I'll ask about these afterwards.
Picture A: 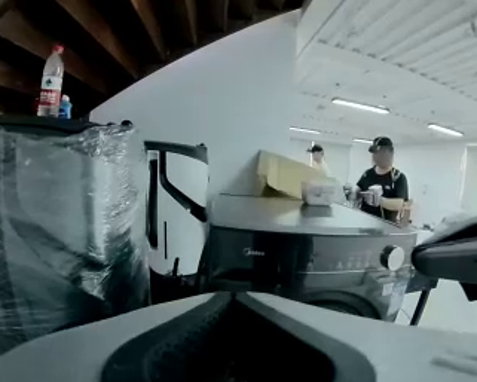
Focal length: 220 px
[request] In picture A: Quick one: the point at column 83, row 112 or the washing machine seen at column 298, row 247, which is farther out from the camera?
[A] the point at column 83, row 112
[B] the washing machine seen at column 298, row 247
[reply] [A]
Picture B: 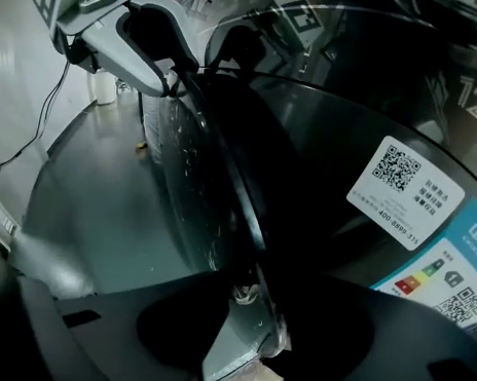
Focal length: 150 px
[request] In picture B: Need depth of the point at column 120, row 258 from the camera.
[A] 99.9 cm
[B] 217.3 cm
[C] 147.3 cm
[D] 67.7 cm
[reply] [D]
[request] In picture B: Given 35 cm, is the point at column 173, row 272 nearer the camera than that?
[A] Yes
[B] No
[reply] [B]
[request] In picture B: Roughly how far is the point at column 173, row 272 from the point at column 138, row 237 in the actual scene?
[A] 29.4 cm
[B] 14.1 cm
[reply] [A]
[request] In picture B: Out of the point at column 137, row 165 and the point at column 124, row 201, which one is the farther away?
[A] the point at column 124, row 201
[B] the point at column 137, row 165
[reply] [B]
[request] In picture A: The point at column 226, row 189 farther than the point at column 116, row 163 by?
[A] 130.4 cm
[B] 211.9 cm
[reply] [A]
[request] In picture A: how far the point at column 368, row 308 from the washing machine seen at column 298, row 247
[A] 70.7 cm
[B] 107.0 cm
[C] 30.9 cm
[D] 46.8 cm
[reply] [C]
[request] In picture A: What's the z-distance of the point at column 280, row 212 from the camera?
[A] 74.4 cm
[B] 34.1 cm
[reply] [A]
